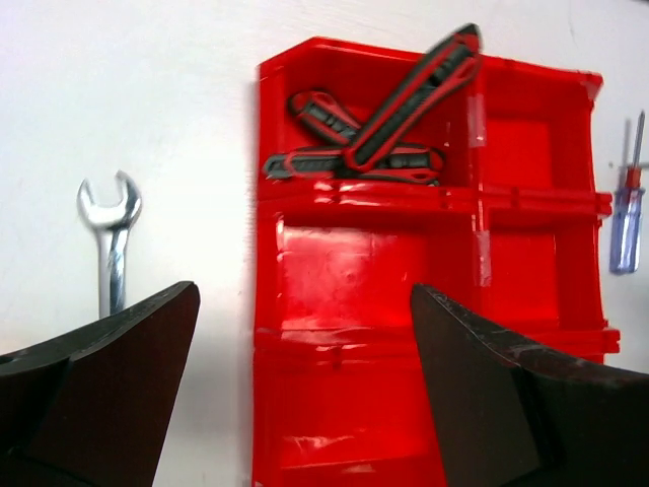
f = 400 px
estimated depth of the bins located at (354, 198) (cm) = 29.7
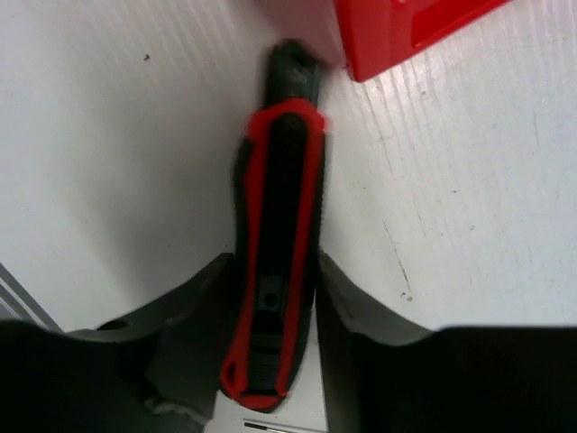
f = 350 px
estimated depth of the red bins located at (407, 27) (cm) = 7.7
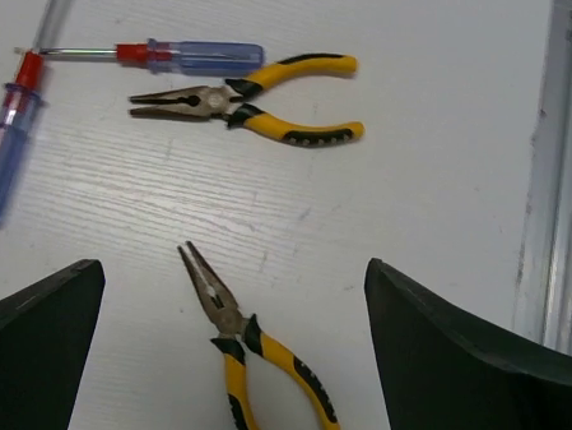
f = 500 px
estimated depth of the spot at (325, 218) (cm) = 36.1
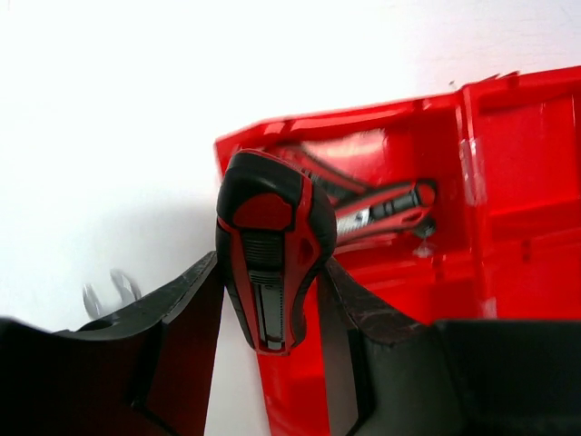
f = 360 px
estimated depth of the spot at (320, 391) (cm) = 32.2
